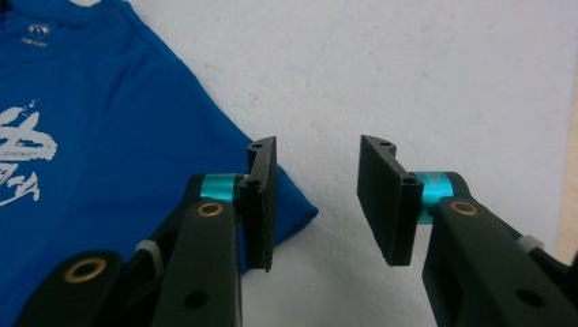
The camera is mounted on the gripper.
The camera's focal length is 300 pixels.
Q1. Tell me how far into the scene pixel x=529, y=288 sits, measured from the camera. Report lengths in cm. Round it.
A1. about 5cm

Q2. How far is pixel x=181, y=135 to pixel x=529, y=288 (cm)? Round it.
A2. about 14cm

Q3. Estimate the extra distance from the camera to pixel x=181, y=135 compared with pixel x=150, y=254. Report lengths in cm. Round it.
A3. about 9cm

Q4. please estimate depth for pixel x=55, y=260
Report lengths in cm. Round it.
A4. about 13cm

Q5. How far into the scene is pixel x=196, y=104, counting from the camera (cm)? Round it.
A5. about 16cm

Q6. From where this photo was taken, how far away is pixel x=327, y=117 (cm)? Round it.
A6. about 15cm

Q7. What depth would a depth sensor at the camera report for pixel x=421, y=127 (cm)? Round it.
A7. about 14cm

